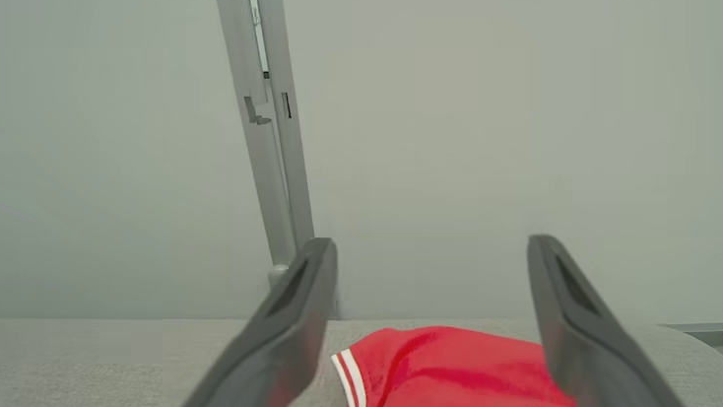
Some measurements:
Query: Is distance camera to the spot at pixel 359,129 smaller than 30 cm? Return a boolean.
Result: False
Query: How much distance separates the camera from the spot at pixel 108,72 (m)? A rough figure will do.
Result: 0.64 m
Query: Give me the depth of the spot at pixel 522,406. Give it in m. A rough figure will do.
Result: 0.22 m
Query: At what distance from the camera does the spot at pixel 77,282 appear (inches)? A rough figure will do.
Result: 31 in
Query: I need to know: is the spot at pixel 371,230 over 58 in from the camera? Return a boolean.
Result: False
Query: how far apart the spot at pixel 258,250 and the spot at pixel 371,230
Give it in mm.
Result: 172 mm
